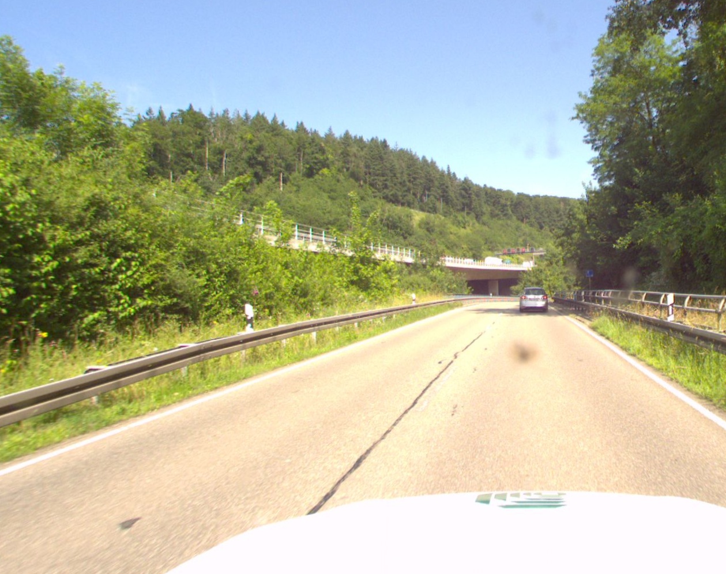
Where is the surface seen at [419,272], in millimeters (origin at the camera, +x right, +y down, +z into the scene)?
(6204, -1491, 57842)

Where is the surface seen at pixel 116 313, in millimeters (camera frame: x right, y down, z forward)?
(-4512, 504, 12604)

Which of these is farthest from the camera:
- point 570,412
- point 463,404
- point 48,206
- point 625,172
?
point 625,172

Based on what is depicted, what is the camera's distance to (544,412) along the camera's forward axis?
6.46 m

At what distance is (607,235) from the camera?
32492mm

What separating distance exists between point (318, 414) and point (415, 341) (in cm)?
920

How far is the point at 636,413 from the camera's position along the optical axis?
6070mm

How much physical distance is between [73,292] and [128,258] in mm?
1623

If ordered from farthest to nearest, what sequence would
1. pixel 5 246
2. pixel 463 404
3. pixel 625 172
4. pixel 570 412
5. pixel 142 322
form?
pixel 625 172
pixel 142 322
pixel 5 246
pixel 463 404
pixel 570 412

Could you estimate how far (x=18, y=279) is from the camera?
10.3 metres

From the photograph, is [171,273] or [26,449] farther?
[171,273]

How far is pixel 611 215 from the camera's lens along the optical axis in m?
32.1

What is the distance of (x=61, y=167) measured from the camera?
14.1m

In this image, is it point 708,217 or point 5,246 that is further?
point 708,217

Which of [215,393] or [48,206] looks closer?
[215,393]

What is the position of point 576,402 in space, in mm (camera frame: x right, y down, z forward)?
(2818, 1525, 6967)

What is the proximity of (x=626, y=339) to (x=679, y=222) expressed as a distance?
30.4 feet

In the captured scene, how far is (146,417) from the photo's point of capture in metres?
7.90

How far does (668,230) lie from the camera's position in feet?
63.1

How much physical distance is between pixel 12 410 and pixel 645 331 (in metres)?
11.2

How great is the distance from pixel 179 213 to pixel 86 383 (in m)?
8.90

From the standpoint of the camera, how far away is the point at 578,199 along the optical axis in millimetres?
72051

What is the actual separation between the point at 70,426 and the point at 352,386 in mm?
3556
